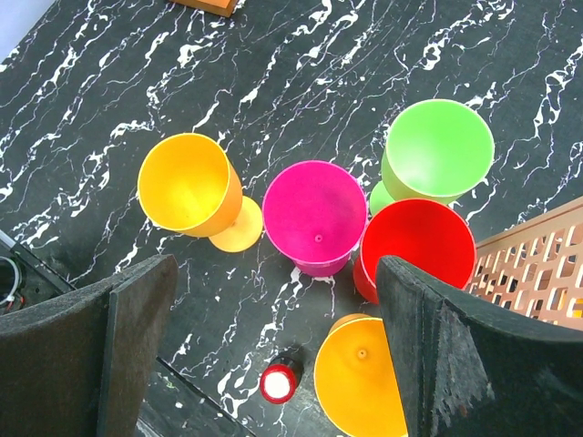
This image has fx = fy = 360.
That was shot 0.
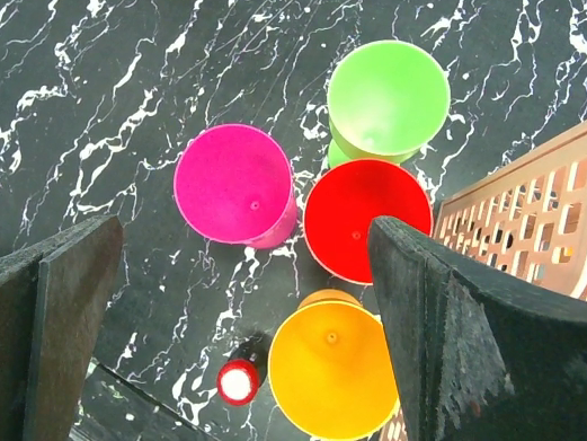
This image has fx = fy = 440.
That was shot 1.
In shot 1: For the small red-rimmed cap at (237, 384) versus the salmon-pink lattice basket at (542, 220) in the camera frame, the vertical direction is down.
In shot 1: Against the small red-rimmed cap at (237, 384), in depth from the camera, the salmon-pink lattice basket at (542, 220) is closer.
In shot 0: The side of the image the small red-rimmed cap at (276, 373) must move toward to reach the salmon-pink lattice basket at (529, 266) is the right.
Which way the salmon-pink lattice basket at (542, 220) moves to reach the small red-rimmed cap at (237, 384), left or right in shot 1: left.
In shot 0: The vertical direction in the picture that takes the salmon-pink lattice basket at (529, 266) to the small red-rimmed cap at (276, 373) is down.
